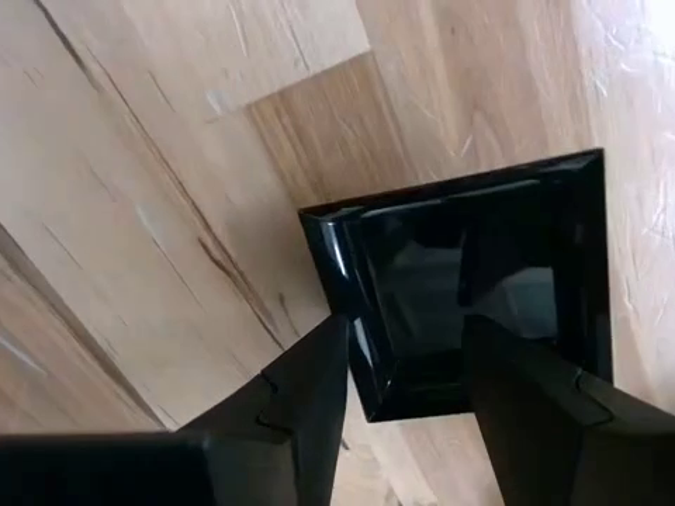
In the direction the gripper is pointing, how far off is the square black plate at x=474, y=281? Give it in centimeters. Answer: approx. 1.4 centimeters
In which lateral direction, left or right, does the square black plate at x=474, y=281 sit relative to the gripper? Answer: right
